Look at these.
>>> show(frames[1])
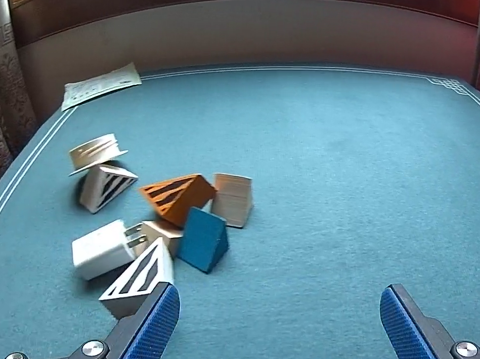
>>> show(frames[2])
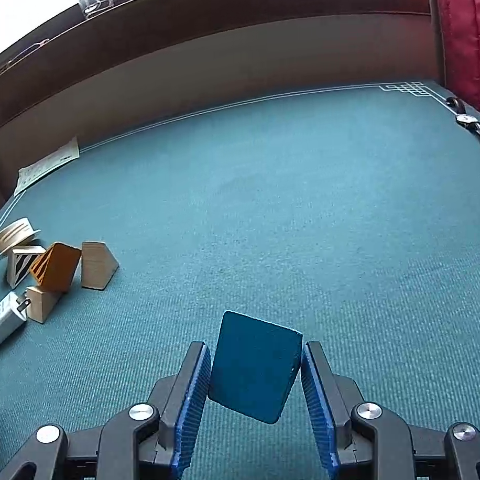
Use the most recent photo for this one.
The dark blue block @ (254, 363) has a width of 3.0 cm.
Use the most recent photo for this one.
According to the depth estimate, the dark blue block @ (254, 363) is 10.8 cm from the camera.
